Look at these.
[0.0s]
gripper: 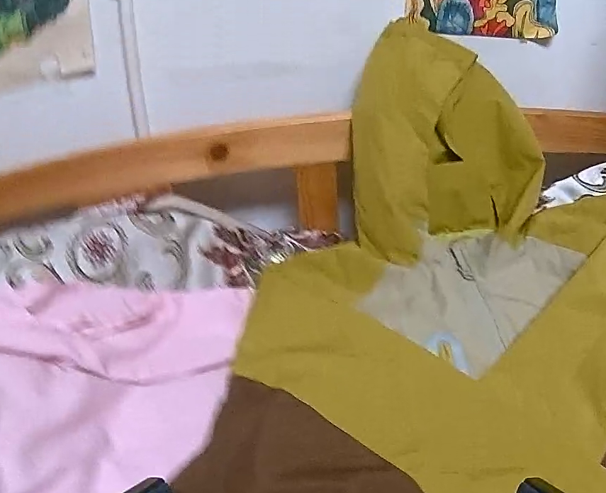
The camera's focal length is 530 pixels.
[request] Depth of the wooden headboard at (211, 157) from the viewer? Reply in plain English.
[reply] The wooden headboard at (211, 157) is at a depth of 58.5 centimetres.
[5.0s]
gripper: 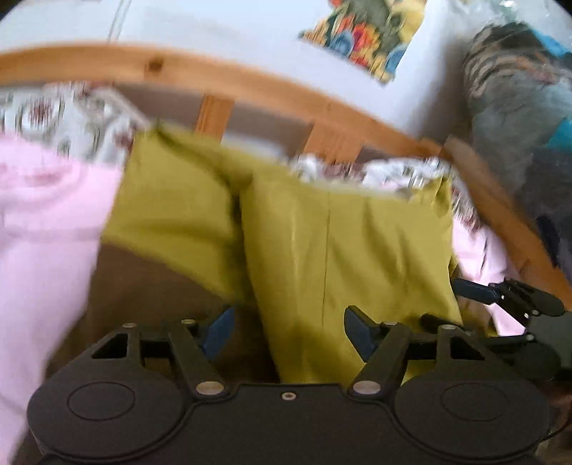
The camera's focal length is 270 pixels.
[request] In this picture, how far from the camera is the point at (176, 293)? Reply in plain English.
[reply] Judging by eye, the point at (176, 293) is 17.7 centimetres from the camera.
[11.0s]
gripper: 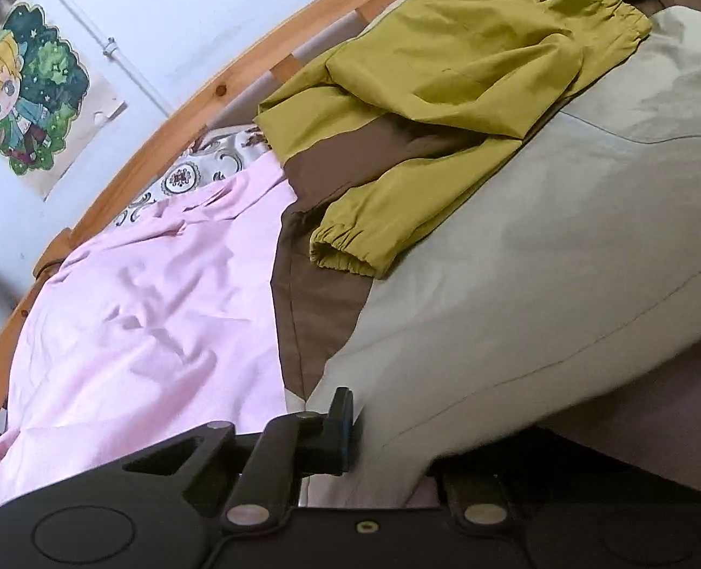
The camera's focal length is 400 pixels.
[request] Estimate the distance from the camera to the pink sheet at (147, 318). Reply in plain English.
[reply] From the lens, the pink sheet at (147, 318) is about 33.7 centimetres away.
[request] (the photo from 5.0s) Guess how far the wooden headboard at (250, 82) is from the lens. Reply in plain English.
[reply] From the lens, the wooden headboard at (250, 82) is about 33.7 centimetres away.
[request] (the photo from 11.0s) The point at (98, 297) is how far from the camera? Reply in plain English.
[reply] Relative to the camera, the point at (98, 297) sits at a depth of 34.2 centimetres.
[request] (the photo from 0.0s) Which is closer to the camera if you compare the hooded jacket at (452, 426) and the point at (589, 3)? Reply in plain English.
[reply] Checking the hooded jacket at (452, 426) against the point at (589, 3), the one with less depth is the hooded jacket at (452, 426).
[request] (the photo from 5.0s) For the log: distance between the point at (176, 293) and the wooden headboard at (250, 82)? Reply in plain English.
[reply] Taking depth into account, the point at (176, 293) and the wooden headboard at (250, 82) are 31.7 centimetres apart.
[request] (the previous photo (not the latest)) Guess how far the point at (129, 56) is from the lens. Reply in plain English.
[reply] Measured from the camera, the point at (129, 56) is 24.2 centimetres away.
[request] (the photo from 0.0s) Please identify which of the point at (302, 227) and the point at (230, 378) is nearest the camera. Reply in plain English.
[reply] Comparing the point at (302, 227) and the point at (230, 378), the smaller distance from the camera belongs to the point at (230, 378).
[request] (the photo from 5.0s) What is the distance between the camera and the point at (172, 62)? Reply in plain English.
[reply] The camera is separated from the point at (172, 62) by 27.5 centimetres.
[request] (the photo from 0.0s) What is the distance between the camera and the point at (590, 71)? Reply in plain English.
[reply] Measured from the camera, the point at (590, 71) is 64.7 centimetres away.
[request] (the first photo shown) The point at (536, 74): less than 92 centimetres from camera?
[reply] yes
